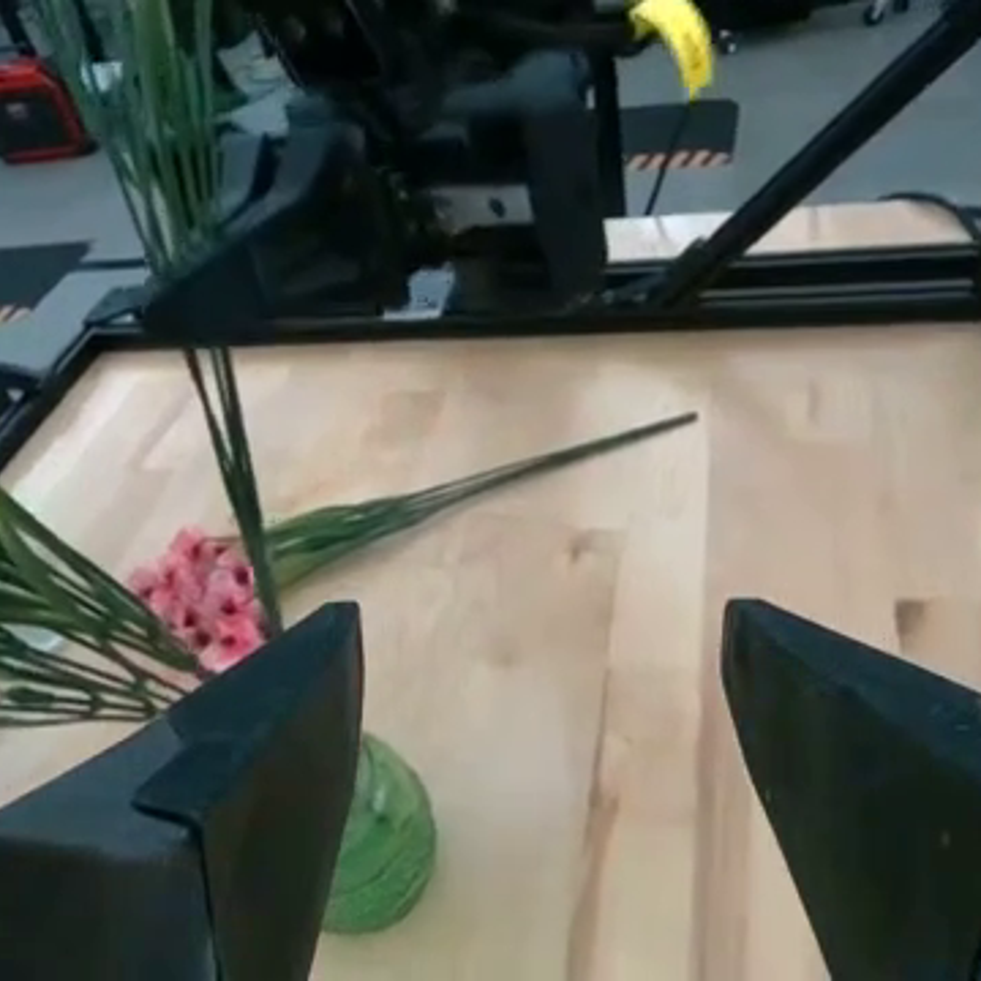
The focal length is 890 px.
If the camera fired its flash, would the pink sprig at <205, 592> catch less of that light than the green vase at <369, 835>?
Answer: yes
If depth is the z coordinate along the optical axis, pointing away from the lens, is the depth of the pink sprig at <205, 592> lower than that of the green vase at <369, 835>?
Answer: no
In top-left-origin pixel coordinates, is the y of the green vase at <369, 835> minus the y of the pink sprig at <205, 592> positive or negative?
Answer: positive
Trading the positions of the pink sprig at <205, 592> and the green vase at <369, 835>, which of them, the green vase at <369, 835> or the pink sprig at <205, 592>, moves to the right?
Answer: the pink sprig
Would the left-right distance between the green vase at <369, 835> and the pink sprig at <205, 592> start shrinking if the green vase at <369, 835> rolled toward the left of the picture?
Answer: yes
